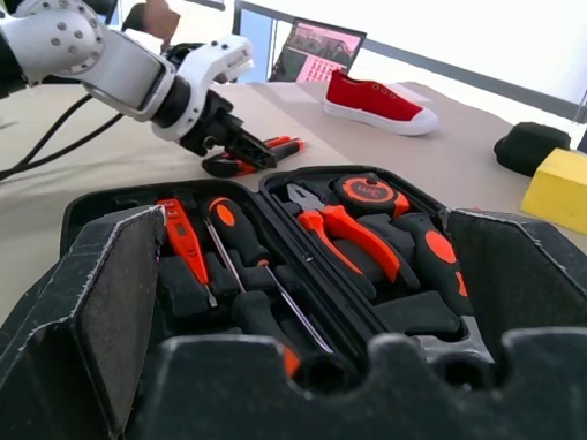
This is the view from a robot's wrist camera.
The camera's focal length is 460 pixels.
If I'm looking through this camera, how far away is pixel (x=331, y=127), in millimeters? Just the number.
634
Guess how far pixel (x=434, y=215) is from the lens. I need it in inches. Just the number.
14.9
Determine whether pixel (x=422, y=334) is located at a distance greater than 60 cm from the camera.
No
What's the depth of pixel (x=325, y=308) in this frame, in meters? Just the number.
0.270
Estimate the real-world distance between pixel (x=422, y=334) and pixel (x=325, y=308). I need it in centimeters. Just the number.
5.7
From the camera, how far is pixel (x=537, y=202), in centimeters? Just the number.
46.4
